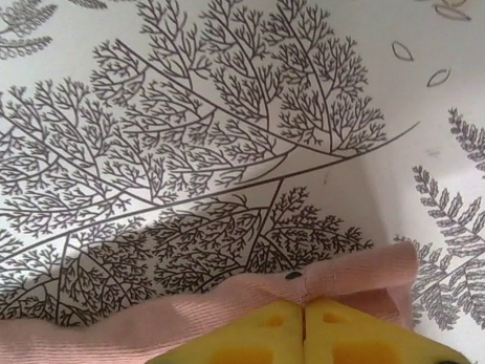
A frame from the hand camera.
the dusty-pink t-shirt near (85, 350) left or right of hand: Left.
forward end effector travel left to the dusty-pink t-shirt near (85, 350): 0.9 cm.
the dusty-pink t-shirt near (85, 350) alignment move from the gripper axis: Left 5.9 cm; down 2.2 cm.
